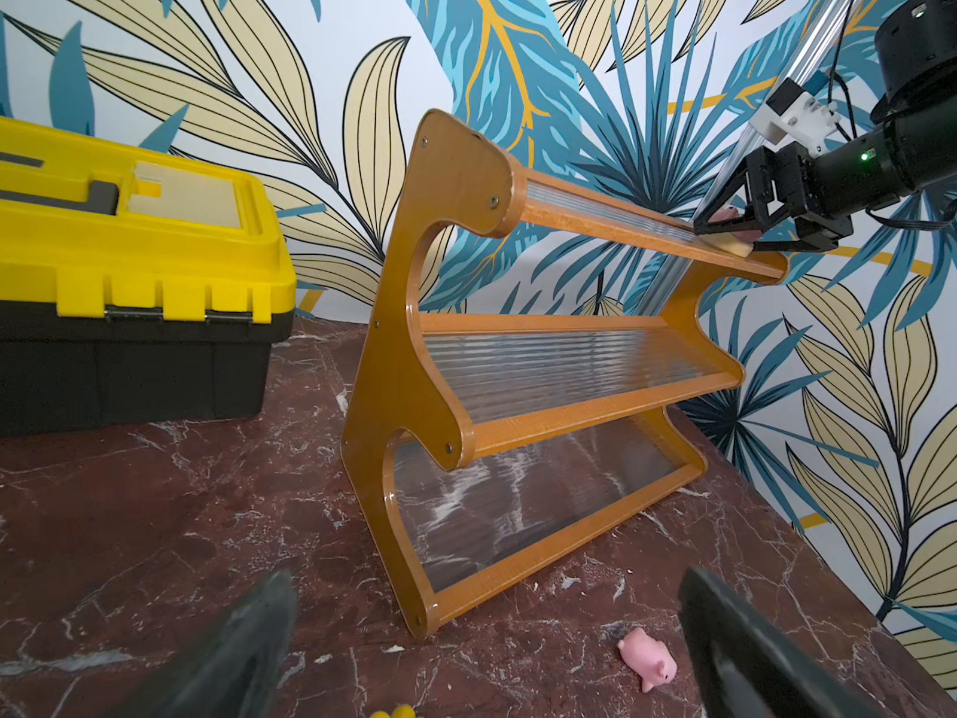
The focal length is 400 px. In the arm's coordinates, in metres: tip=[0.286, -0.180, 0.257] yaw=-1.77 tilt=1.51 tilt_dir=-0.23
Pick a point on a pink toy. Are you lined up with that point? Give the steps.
Pink toy: pixel (643, 651)
Where the gripper would land if lowered vertically: below the picture
Error right in the picture ≈ 0.243 m
Error up in the picture ≈ 0.121 m
Picture right, in the arm's axes = (cos(yaw), sin(yaw)) = (cos(-1.77), sin(-1.77)) = (-0.198, -0.980)
Picture up, in the arm's axes = (-sin(yaw), cos(yaw)) = (0.980, -0.198)
Move = error right × picture right + error up × picture up = 0.243 × (-0.198, -0.980) + 0.121 × (0.980, -0.198) = (0.070, -0.262) m
Goal = tip + move = (0.286, -0.180) + (0.070, -0.262) = (0.356, -0.442) m
Length of the move = √(0.070² + (-0.262)²) = 0.271 m
Lined up (within 0.02 m)? 0.271 ≥ 0.02, so no
